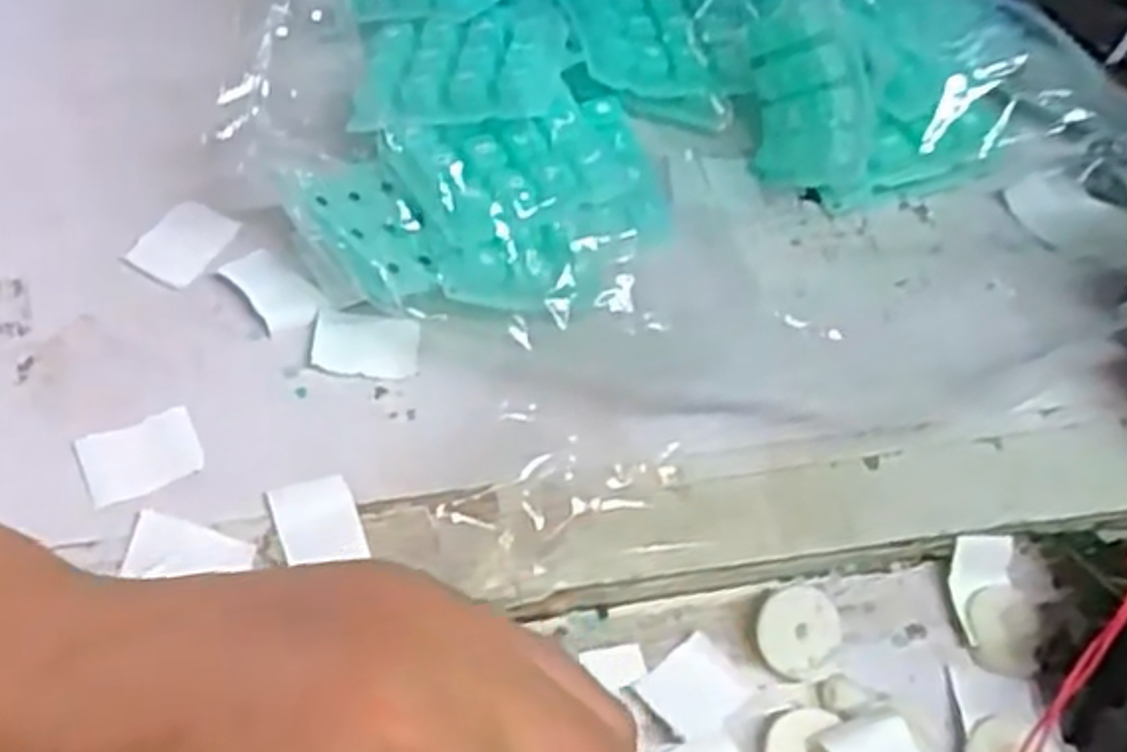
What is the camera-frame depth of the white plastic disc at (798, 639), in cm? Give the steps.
Opposite edges: (798, 583), (798, 684)
Physical size across the view: about 2.6 cm
Size in the image = 684 - 583 = 101 px
Focal length: about 1200 px
Depth = focal length * physical size / size in the image = 1200 * 2.6 / 101 = 30.9 cm
